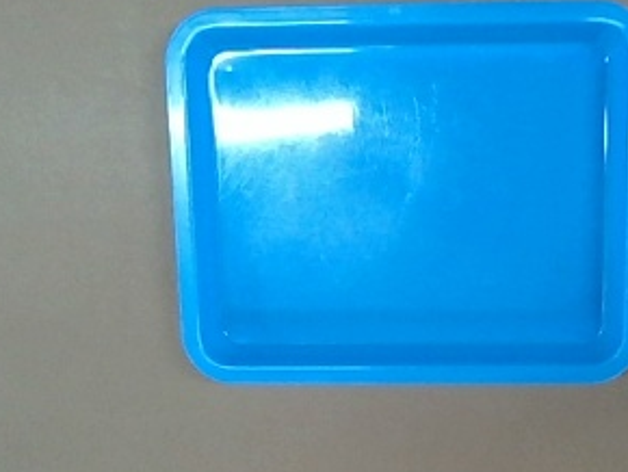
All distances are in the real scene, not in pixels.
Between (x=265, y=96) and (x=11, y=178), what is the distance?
20.3 centimetres

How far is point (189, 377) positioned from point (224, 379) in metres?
0.045

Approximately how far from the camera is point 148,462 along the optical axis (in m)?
0.670

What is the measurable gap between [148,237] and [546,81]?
316 millimetres

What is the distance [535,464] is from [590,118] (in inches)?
10.37

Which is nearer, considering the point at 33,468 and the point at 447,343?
the point at 447,343

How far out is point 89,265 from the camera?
665mm

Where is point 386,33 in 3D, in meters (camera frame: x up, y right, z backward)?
(0.140, 0.052, -0.599)

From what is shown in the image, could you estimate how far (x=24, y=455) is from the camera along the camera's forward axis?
68.7cm

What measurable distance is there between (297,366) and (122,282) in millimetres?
152

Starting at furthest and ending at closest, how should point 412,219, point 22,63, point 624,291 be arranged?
point 22,63 > point 412,219 > point 624,291

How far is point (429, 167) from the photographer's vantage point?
61.5cm

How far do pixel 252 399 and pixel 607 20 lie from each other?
0.377 metres

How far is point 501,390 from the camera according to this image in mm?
618

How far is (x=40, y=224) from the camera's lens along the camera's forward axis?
2.195 feet

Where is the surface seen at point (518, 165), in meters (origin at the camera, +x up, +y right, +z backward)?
(0.051, 0.149, -0.604)

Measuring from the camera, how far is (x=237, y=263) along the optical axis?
0.644 m

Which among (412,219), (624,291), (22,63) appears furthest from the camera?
(22,63)

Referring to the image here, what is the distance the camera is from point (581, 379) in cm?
57.8

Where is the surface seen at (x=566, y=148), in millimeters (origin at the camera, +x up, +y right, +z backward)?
(64, 183, -597)

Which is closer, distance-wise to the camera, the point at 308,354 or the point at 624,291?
the point at 624,291

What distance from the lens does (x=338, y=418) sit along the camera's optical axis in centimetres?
64.1
